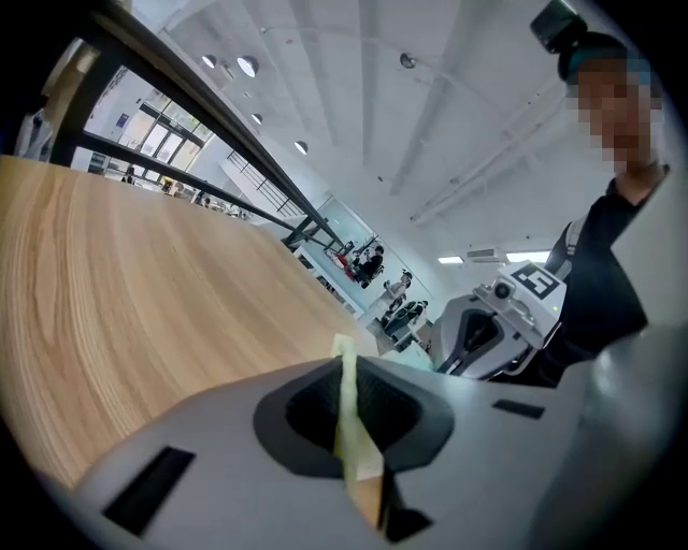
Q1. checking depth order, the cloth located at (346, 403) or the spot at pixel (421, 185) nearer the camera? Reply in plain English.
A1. Of the cloth located at (346, 403) and the spot at pixel (421, 185), nearest the camera position is the cloth located at (346, 403).

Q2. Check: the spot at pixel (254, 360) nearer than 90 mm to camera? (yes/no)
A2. No.

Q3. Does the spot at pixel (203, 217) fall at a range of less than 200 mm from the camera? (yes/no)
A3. No.

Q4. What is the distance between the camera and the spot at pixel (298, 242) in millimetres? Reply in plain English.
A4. The camera is separated from the spot at pixel (298, 242) by 1314 mm.

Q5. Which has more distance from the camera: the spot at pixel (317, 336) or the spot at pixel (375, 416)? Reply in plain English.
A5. Of the spot at pixel (375, 416) and the spot at pixel (317, 336), the more remote from the camera is the spot at pixel (317, 336).

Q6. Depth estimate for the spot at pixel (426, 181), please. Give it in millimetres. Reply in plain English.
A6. Along the camera's viewing axis, the spot at pixel (426, 181) is 3196 mm out.

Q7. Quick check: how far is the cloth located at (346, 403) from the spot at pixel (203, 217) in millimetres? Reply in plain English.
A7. Taking depth into account, the cloth located at (346, 403) and the spot at pixel (203, 217) are 505 mm apart.

